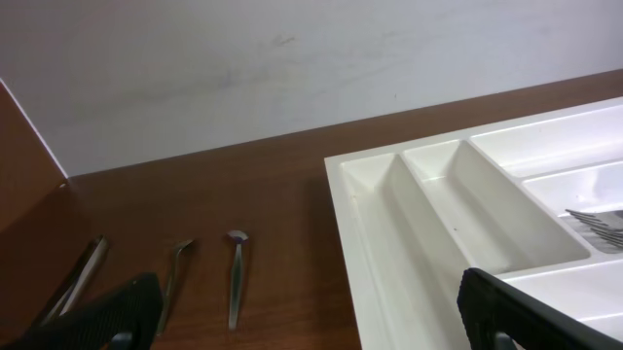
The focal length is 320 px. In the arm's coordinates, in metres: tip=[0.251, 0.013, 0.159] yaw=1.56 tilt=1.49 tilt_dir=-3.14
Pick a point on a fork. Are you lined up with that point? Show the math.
Fork: pixel (606, 220)
Spot straight below the gripper: below the picture
Gap right in the picture ≈ 0.257 m
Gap up in the picture ≈ 0.173 m
Picture right, in the arm's axes = (cos(yaw), sin(yaw)) = (cos(1.56), sin(1.56)) = (0.011, 1.000)
Picture up, in the arm's axes = (-sin(yaw), cos(yaw)) = (-1.000, 0.011)
Move = gap right × picture right + gap up × picture up = 0.257 × (0.011, 1.000) + 0.173 × (-1.000, 0.011) = (-0.170, 0.259) m
New position = tip + move = (0.251, 0.013) + (-0.170, 0.259) = (0.081, 0.272) m
Distance to move = √((-0.170)² + 0.259²) = 0.310 m
Lined up (within 0.02 m)? 0.310 ≥ 0.02, so no
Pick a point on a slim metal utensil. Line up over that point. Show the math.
Slim metal utensil: pixel (238, 236)
Spot straight below the gripper: below the picture
Gap right in the picture ≈ -0.124 m
Gap up in the picture ≈ 0.230 m
Picture right, in the arm's axes = (cos(yaw), sin(yaw)) = (cos(1.56), sin(1.56)) = (0.011, 1.000)
Picture up, in the arm's axes = (-sin(yaw), cos(yaw)) = (-1.000, 0.011)
Move = gap right × picture right + gap up × picture up = -0.124 × (0.011, 1.000) + 0.230 × (-1.000, 0.011) = (-0.231, -0.121) m
New position = tip + move = (0.251, 0.013) + (-0.231, -0.121) = (0.020, -0.108) m
Distance to move = √((-0.231)² + (-0.121)²) = 0.261 m
Lined up to begin with (within 0.02 m)? 0.261 ≥ 0.02, so no
